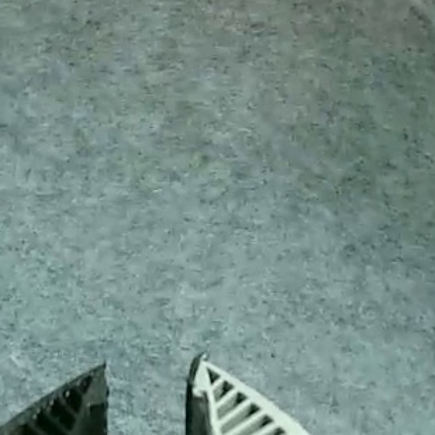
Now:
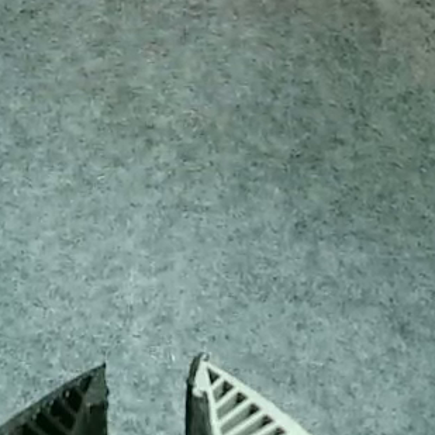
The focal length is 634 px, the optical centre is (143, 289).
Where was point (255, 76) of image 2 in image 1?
[312, 97]
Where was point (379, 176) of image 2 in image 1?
[429, 204]
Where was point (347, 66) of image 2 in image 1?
[403, 92]
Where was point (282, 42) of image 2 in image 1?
[340, 65]
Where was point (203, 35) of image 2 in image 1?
[263, 54]
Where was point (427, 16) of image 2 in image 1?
out of view
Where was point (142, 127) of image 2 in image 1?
[200, 143]
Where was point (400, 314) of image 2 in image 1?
out of view
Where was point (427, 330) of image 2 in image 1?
out of view
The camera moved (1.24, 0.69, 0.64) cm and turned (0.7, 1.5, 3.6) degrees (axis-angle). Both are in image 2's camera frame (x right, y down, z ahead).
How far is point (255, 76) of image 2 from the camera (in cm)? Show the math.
In image 1: (312, 97)
Lens distortion: small
With the camera's turn undone = (312, 97) rotated by (-0.7, -1.5, -3.6) degrees = (282, 97)
Disparity in x = 282 - 255 = 27 px
Pixels from centre = 282 - 143 = 139 px
Depth = (focal length * move right - pixels from centre * move ahead) / disparity = (634 * 1.24 - 139 * 0.64) / 27 = (786.16 - 88.96) / 27 = 697.2 / 27 = 25.8 cm
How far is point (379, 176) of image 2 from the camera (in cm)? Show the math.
In image 1: (429, 204)
Lens distortion: small
With the camera's turn undone = (429, 204) rotated by (-0.7, -1.5, -3.6) degrees = (403, 196)
Disparity in x = 403 - 379 = 24 px
Pixels from centre = 403 - 143 = 260 px
Depth = (focal length * move right - pixels from centre * move ahead) / disparity = (634 * 1.24 - 260 * 0.64) / 24 = (786.16 - 166.4) / 24 = 619.76 / 24 = 25.8 cm
